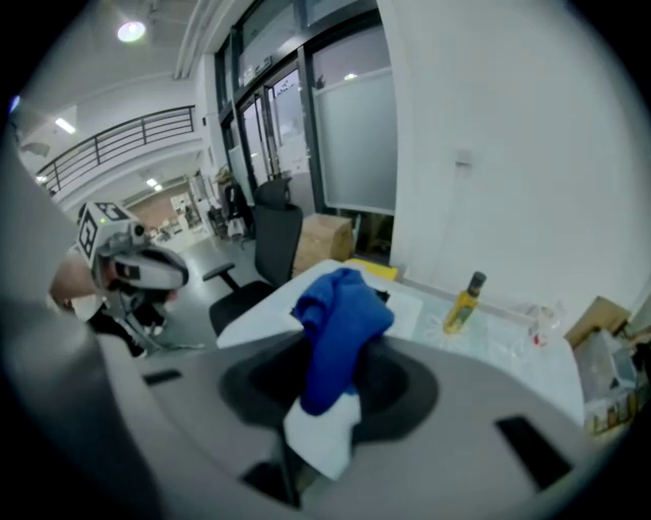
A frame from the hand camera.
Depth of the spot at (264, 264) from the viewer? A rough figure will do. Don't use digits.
nine hundred seventy-nine millimetres
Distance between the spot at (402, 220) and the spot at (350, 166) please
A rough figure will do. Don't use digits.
eight hundred ten millimetres
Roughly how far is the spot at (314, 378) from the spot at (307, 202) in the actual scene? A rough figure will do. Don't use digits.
two thousand three millimetres
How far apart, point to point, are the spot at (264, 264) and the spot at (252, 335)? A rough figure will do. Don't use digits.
six hundred ten millimetres
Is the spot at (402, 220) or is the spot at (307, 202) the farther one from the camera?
the spot at (307, 202)
